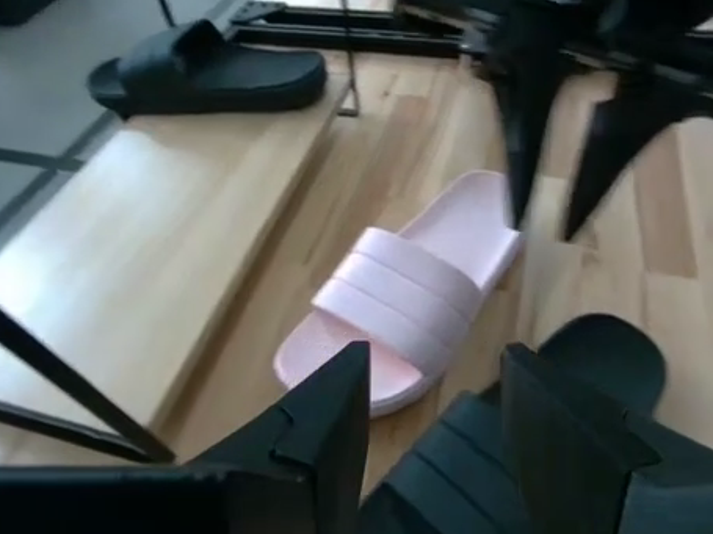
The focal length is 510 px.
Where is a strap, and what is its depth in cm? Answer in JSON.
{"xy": [154, 66], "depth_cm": 47.3}
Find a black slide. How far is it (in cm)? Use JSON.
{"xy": [190, 72], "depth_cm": 48.9}
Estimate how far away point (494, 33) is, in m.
0.213
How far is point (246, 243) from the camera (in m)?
0.393
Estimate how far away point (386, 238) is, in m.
0.354
